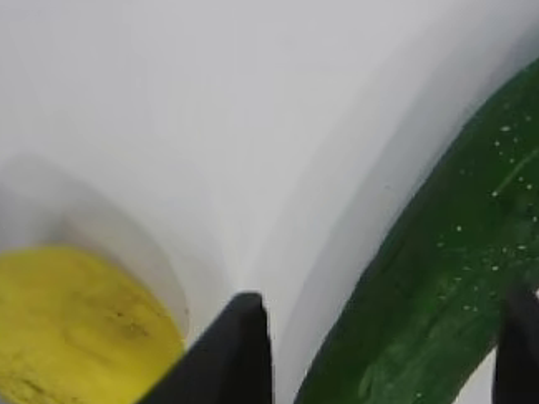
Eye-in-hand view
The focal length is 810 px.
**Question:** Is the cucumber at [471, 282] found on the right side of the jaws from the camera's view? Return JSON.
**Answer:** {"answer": true}

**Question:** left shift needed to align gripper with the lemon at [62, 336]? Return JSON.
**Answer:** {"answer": true}

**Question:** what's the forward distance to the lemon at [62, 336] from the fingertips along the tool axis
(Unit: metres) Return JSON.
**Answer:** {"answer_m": 0.09}

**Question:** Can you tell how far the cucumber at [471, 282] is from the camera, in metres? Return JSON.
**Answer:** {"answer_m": 0.22}

